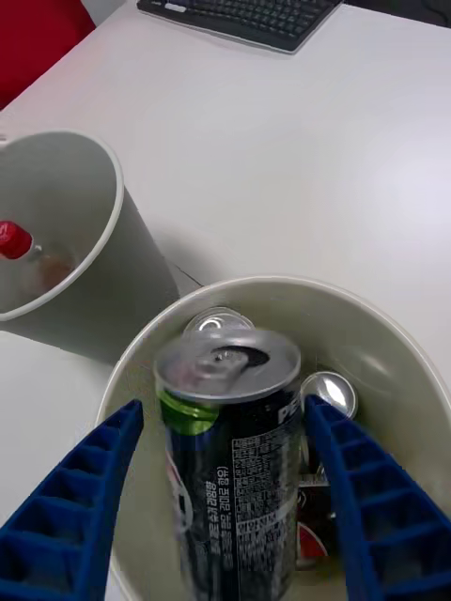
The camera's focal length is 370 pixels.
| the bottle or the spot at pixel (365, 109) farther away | the spot at pixel (365, 109) |
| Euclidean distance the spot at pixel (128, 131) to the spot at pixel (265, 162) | 282 mm |
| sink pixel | not in this picture |
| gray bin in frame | yes |
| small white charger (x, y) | not in the image |
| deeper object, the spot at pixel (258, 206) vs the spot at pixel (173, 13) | the spot at pixel (173, 13) |
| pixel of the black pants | not in view |
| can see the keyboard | yes |
